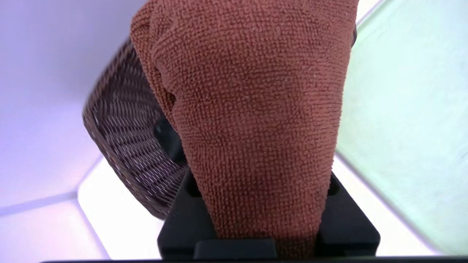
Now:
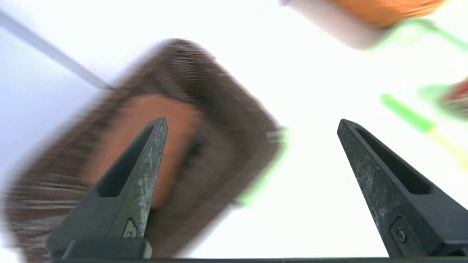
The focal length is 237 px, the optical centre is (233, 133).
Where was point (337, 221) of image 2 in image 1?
[423, 131]
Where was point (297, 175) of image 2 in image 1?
[375, 83]
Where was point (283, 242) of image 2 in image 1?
[354, 153]
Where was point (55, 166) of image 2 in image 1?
[130, 85]
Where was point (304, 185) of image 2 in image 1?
[384, 93]
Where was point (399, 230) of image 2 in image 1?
on the gripper
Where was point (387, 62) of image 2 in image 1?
out of view
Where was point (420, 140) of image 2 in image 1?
out of view
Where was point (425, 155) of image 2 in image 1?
out of view
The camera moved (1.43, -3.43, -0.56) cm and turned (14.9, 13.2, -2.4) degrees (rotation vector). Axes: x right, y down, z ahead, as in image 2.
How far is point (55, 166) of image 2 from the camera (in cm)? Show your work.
Same point in image 1: (130, 85)
Lens distortion: small
With the camera's turn undone = (130, 85) rotated by (-14.9, -13.2, 2.4) degrees = (61, 139)
Disparity in y = 139 - 166 = -27 px
Pixels from centre = 139 - 133 = 6 px
Depth = (focal length * move down - pixels from centre * move ahead) / disparity = (237 * (-3.43) - 6 * (-0.56)) / (-27) = (-812.91 - (-3.36)) / (-27) = -809.55 / (-27) = 30.0 cm
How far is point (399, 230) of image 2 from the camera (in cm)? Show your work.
Same point in image 1: it moves with the camera, so can't triangulate
Estimated depth: about 7.7 cm
